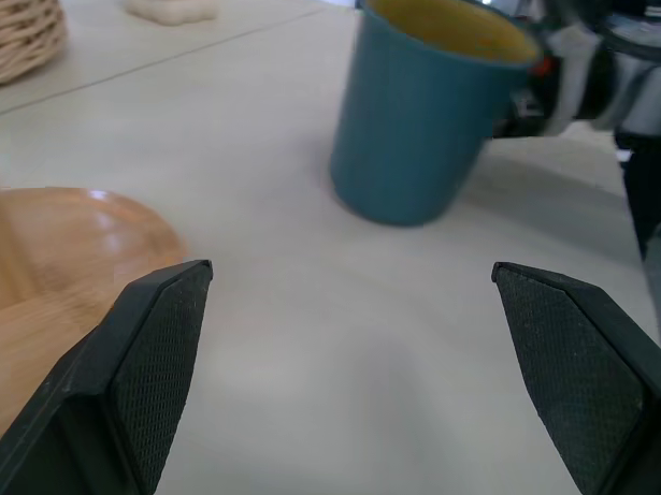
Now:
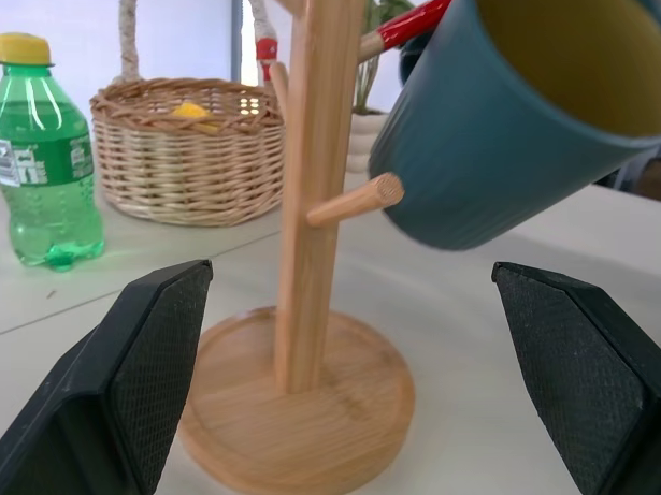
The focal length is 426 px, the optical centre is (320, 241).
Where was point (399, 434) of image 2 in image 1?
hidden
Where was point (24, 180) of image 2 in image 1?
out of view
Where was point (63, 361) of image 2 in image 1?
on the gripper
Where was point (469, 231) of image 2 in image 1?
moved
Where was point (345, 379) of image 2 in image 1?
[97, 280]
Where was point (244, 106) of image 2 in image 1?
out of view
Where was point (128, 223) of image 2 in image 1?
out of view
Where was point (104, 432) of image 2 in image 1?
on the gripper
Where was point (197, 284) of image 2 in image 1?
on the gripper
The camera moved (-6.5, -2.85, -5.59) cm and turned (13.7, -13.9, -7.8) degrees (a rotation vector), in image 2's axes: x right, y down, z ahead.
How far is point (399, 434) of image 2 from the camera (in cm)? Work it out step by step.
Match in image 1: hidden, so can't triangulate
Depth ~ 20.8 cm
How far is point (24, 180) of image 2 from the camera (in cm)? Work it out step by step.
Match in image 1: out of view, so can't triangulate
Depth ~ 28.3 cm
